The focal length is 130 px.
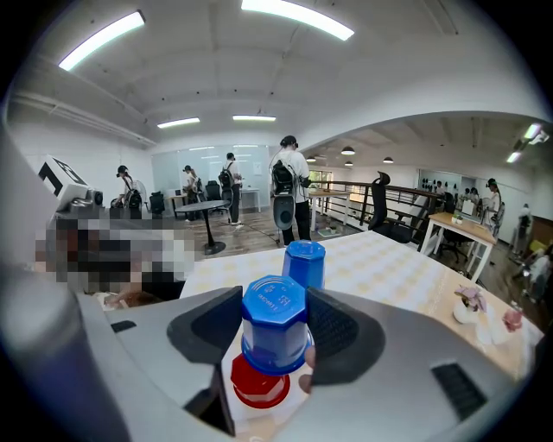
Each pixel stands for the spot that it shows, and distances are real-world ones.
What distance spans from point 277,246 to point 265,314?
196.5 cm

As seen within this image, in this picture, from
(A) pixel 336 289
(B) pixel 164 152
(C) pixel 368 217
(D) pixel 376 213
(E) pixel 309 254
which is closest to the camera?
(E) pixel 309 254

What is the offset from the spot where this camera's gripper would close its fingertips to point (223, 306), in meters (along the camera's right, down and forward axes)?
(-0.026, -0.003, -0.036)

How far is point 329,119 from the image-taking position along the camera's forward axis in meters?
2.658

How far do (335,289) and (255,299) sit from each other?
0.843ft

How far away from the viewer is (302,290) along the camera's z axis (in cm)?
9.0

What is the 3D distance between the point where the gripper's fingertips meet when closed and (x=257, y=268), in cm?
26.0

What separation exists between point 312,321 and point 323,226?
2.793m

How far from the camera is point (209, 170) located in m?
4.064

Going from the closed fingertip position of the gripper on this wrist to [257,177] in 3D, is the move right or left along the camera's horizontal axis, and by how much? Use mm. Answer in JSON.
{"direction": "left", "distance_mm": 686}

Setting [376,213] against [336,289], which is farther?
[376,213]

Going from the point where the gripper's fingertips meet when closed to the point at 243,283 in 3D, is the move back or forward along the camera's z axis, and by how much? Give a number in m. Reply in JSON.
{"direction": "forward", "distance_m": 0.190}

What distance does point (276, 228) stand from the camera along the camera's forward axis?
2758 millimetres

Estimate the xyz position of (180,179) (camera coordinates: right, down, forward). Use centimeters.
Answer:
(-334.1, -158.5, 382.6)

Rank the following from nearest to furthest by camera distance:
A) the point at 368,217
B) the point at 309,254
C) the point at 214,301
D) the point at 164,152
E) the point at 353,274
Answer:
the point at 214,301 < the point at 309,254 < the point at 353,274 < the point at 368,217 < the point at 164,152

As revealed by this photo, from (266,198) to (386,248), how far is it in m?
4.667

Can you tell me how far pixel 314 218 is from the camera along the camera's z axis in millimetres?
2452

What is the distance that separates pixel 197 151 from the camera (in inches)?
146.73

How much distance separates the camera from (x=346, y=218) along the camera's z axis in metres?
2.699

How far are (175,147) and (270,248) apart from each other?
4726 millimetres

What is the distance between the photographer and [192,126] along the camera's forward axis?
3.277 m

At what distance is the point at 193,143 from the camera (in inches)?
140.00

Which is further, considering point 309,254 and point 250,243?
point 250,243

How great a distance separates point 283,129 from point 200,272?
530.2 cm

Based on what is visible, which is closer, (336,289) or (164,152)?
(336,289)

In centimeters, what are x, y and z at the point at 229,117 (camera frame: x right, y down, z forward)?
(-153.8, -355.7, 346.1)

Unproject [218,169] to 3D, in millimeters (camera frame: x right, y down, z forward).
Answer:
(-2019, -1948, 4141)
